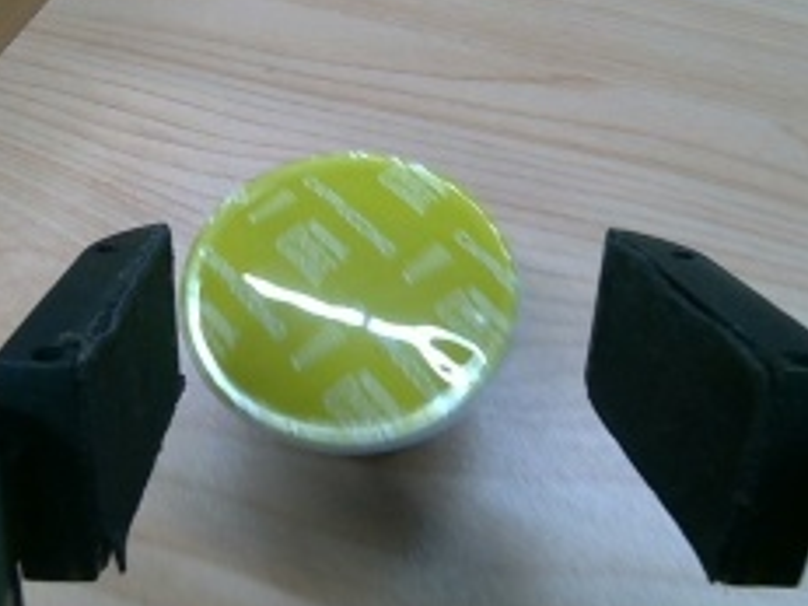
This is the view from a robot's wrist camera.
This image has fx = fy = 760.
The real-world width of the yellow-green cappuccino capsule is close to 0.050 m.
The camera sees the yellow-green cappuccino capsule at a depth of 0.118 m.
